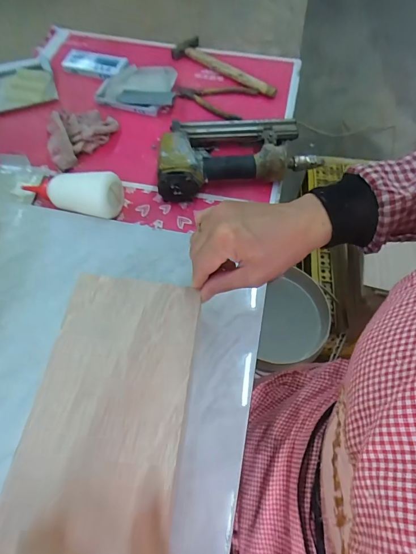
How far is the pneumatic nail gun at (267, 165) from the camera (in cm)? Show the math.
Endpoints: (158, 162), (322, 159)
Physical span ≈ 26.1 cm
Span in the image = √((322 − 158)² + (162 − 159)²) = 164 px
Focal length ≈ 340 px
Distance from the camera = focal length × physical span ÷ span in the image = 340 × 26.1 ÷ 164 = 54.1 cm
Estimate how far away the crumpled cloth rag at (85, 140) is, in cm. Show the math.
Endpoints: (47, 128), (119, 128)
Physical span ≈ 12.4 cm
Span in the image = 119 − 47 = 72 px
Distance from the camera = focal length × physical span ÷ span in the image = 340 × 12.4 ÷ 72 = 58.6 cm
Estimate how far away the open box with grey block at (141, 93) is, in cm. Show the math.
Endpoints: (99, 87), (174, 96)
Physical span ≈ 14.8 cm
Span in the image = √((174 − 99)² + (96 − 87)²) = 76 px
Distance from the camera = focal length × physical span ÷ span in the image = 340 × 14.8 ÷ 76 = 66.2 cm
